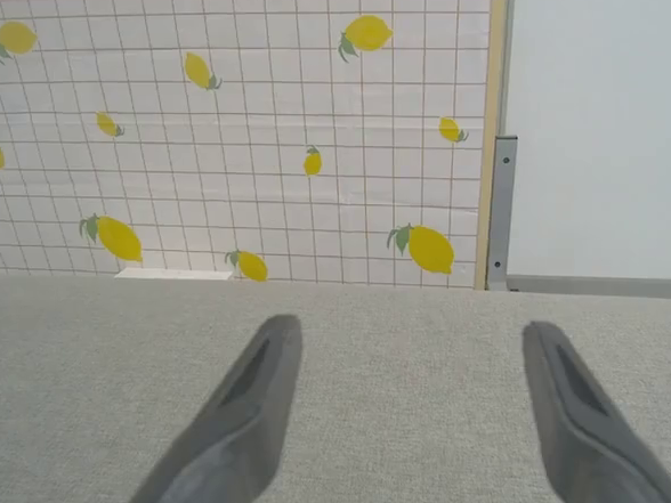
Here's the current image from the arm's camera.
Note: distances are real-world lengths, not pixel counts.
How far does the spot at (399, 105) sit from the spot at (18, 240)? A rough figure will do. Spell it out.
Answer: seventy-eight centimetres
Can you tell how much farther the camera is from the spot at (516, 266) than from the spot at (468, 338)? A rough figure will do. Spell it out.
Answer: seventy-two centimetres
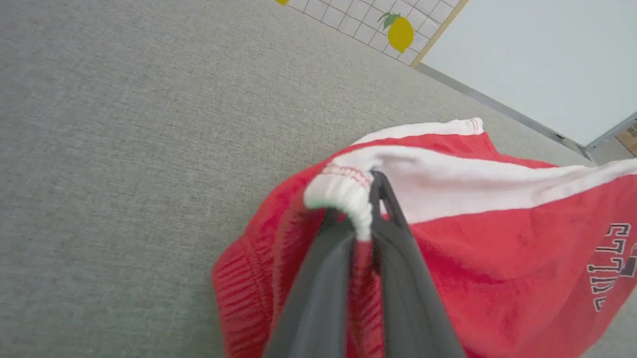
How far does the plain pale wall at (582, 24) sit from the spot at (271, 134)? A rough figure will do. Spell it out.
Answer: one hundred twenty-three centimetres
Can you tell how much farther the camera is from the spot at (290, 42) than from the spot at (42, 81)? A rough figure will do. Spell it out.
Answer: eleven centimetres
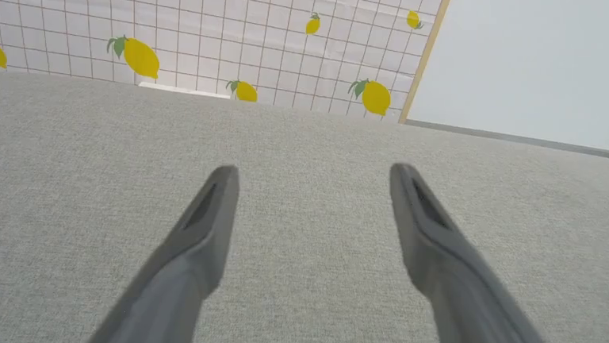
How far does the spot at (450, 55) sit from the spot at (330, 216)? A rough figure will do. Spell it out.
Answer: ninety-eight centimetres
